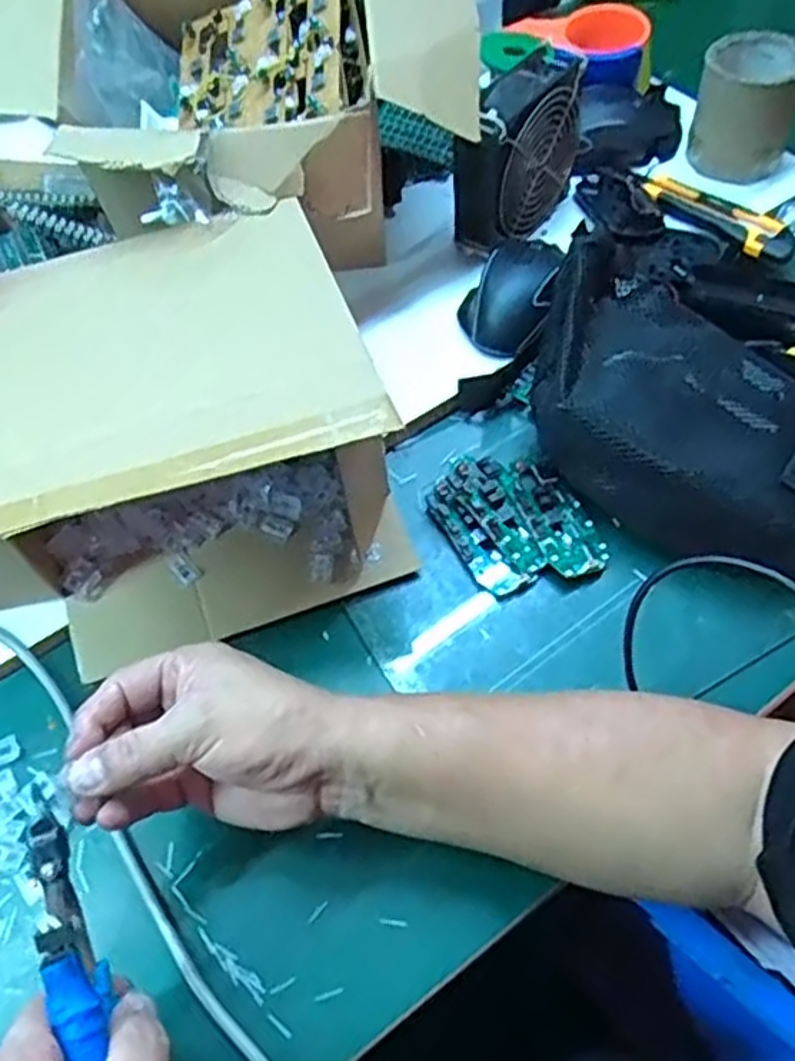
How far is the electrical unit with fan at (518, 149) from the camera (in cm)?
65.6
